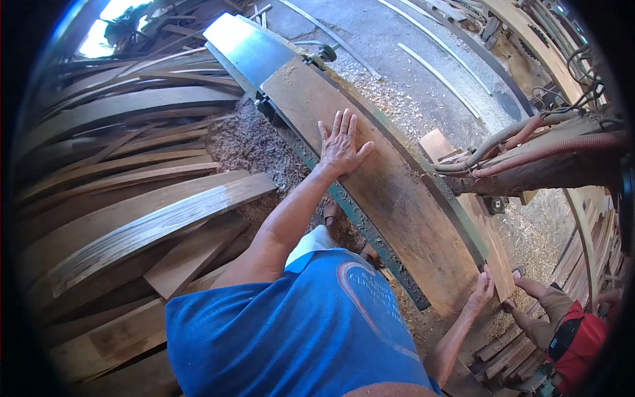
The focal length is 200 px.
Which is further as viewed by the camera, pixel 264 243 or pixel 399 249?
pixel 399 249

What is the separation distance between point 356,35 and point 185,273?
2.058m

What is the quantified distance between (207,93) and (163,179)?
31.31 inches

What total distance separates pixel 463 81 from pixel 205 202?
1947mm

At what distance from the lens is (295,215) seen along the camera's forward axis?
380 mm

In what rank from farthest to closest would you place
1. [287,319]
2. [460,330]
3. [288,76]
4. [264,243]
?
[288,76], [460,330], [264,243], [287,319]

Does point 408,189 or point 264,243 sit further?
point 408,189

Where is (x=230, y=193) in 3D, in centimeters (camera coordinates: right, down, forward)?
(-56.6, -6.7, 113.6)

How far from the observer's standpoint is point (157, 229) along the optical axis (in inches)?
28.94

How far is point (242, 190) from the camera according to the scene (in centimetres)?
120.7

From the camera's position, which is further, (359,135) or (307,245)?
(307,245)

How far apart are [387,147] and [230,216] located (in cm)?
114.7

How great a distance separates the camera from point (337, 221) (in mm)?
1287

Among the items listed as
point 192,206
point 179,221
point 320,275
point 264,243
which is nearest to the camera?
point 320,275

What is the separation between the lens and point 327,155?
1.569ft

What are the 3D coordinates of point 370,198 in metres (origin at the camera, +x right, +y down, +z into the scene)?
(0.113, -0.014, 0.488)

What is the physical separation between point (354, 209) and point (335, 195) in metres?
0.072

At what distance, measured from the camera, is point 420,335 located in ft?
4.108

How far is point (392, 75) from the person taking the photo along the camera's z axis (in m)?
1.228

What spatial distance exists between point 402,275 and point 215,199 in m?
1.030

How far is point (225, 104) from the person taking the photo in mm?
1385

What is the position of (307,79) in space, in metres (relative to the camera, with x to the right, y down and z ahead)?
(-0.050, -0.379, 0.529)

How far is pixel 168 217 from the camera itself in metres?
0.806
